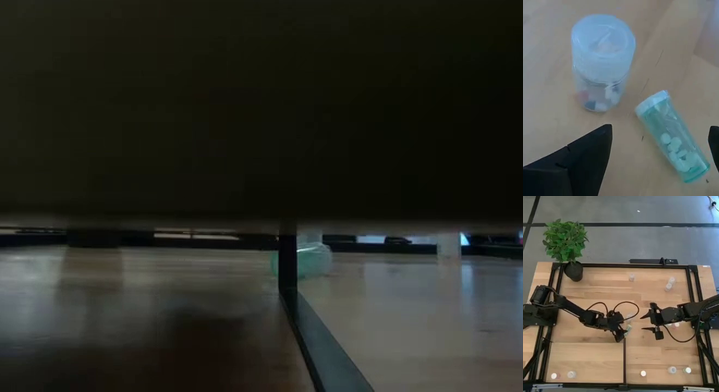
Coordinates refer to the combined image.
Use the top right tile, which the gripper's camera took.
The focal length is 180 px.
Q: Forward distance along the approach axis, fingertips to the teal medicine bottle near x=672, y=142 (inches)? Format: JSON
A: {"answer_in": 0.6}
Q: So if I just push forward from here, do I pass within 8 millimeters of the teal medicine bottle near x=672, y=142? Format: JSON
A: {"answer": false}
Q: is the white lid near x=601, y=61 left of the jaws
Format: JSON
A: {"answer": true}
